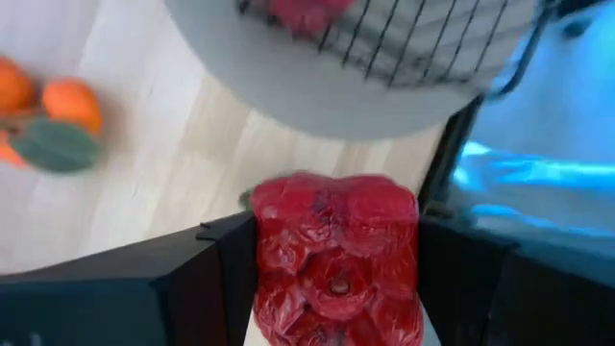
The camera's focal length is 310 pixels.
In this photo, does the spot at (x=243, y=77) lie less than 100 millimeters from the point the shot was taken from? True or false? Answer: False
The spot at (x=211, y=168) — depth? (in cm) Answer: 28.2 centimeters from the camera.
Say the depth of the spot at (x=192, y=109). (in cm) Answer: It's roughly 27.4 centimeters from the lens.
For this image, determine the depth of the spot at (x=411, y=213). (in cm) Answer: 10.1 centimeters.
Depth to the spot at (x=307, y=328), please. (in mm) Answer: Roughly 100 millimeters.
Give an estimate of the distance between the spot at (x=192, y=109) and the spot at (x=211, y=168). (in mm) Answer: About 55 millimeters.
